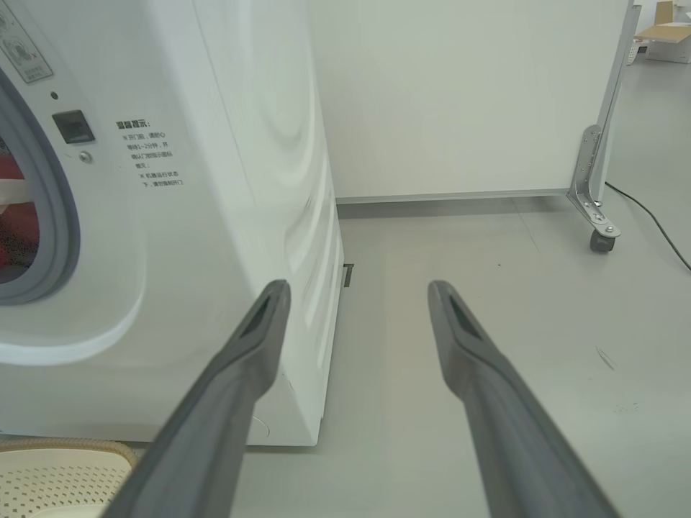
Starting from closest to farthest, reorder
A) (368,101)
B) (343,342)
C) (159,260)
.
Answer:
(159,260) < (343,342) < (368,101)

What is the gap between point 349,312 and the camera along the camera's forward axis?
76.6 cm

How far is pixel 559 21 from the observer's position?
0.734 meters

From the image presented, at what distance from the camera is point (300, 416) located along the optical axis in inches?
17.84

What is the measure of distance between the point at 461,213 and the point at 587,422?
64.6 centimetres

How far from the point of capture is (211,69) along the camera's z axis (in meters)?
0.263

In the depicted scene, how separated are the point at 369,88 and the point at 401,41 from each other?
0.112m

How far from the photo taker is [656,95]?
1.756m

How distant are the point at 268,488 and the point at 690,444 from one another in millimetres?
627

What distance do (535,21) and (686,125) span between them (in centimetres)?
120.0

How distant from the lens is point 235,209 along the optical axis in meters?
0.289

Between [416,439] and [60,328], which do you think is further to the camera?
[416,439]

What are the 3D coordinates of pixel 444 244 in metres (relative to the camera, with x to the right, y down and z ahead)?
(0.254, -0.041, 0.931)

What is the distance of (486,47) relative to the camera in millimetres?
769

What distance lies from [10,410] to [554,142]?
119.0 cm

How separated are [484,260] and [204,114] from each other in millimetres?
759

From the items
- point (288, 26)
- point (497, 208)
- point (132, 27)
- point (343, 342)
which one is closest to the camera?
point (132, 27)

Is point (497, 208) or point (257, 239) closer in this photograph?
point (257, 239)

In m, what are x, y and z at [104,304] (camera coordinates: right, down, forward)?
(-0.254, 0.047, 0.363)

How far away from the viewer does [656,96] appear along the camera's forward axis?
1738 millimetres

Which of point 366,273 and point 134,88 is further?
point 366,273

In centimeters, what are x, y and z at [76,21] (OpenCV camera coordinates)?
(-15.3, -13.5, 20.1)

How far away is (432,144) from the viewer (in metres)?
0.893
